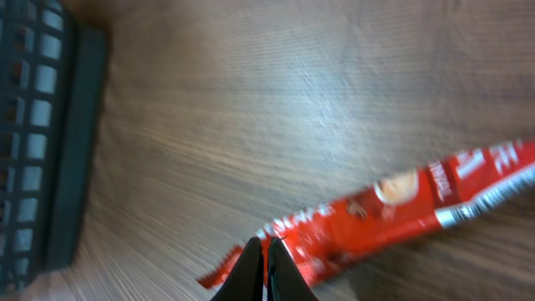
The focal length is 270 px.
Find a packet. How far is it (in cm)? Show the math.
Pixel: (419, 201)
Edge pixels: (389, 178), (411, 238)
Size in pixels = sqrt((411 - 389)**2 + (238 - 178)**2) = 64 px
Real size ~ 2.0 cm
Depth = focal length * real size / size in pixels = 270 * 2.0 / 64 = 8.4 cm
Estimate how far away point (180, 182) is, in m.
0.197
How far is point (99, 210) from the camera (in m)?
0.293
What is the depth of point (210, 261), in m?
0.170
